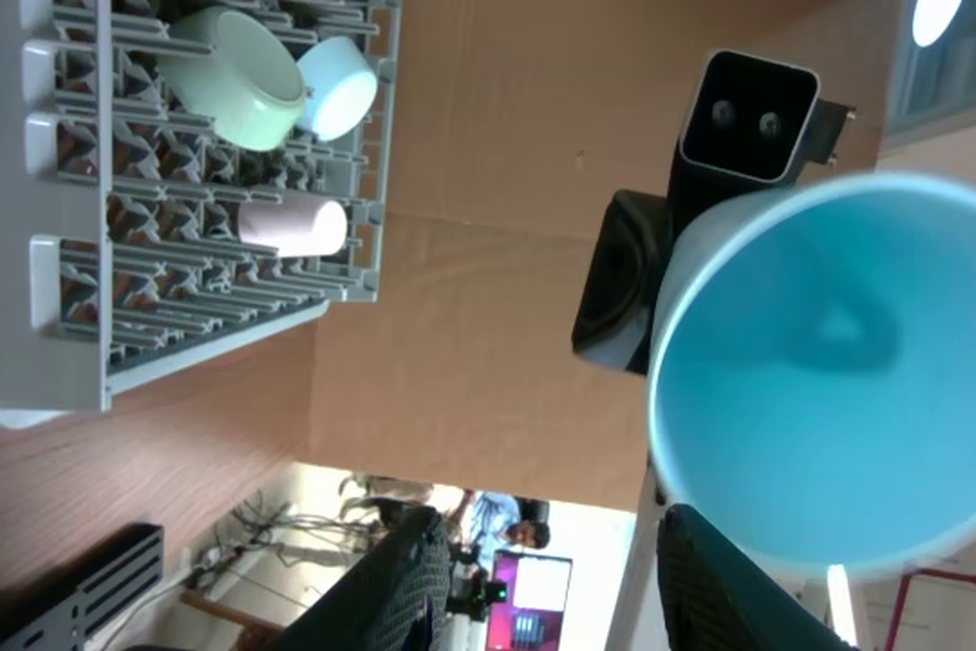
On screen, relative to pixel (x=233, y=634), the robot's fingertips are higher.
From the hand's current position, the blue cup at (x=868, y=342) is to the right.
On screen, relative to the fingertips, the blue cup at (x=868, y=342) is higher.
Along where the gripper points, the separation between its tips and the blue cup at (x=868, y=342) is 6 cm.
